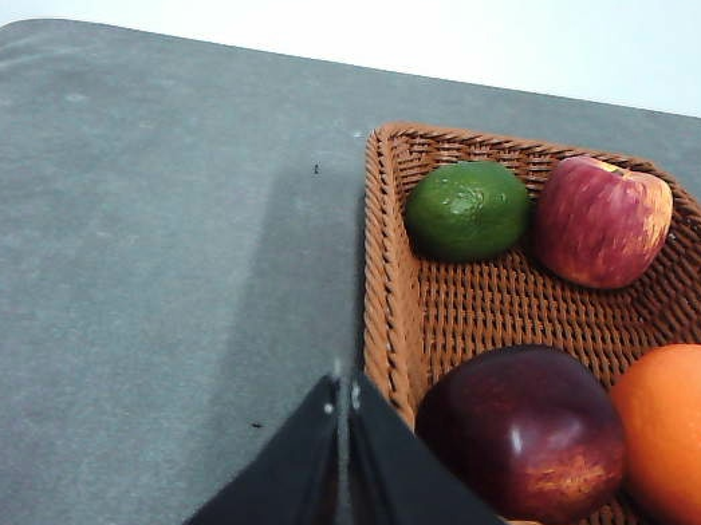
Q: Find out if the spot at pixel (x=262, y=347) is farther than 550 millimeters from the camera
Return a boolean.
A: False
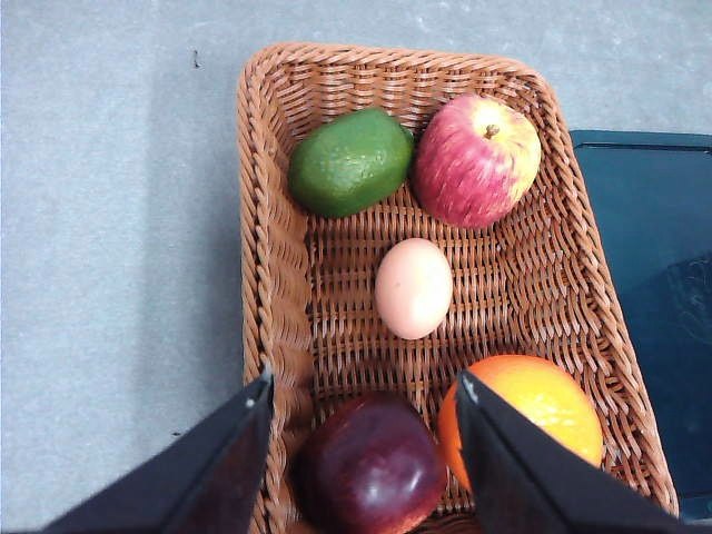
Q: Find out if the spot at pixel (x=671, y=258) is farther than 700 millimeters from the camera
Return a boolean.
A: False
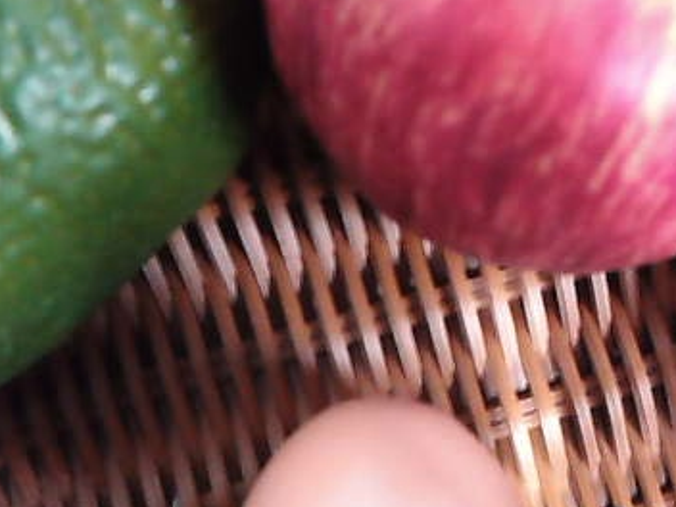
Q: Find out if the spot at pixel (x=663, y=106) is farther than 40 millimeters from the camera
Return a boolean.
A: True
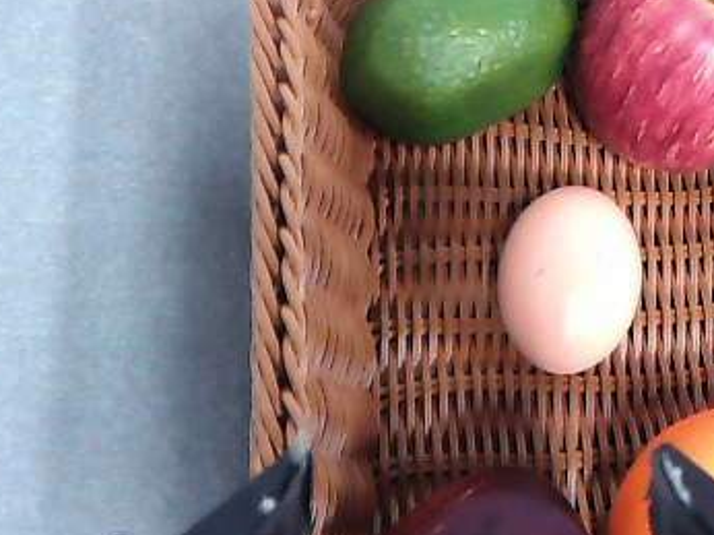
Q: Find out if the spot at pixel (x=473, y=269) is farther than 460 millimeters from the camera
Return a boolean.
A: False
